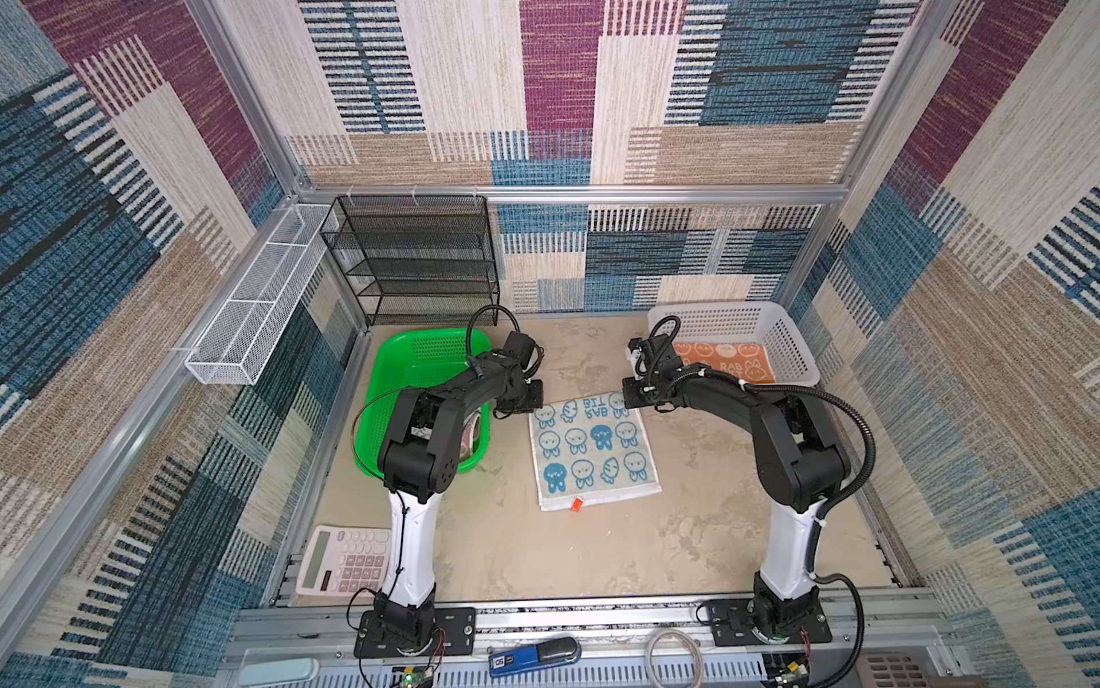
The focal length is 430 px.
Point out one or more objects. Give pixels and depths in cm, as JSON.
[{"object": "white wire mesh tray", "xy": [238, 342], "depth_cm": 71.9}, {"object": "black wire mesh shelf", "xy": [413, 259], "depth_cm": 111.6}]
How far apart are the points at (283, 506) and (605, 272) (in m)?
0.922
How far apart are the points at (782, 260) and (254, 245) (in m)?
1.207
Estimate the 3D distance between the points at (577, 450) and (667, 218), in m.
0.590
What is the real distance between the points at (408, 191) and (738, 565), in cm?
100.4
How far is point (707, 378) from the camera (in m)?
0.694
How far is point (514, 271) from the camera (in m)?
1.153
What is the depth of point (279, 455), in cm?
89.0
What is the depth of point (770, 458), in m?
0.544
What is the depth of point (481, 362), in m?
0.754
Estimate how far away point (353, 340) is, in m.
1.232
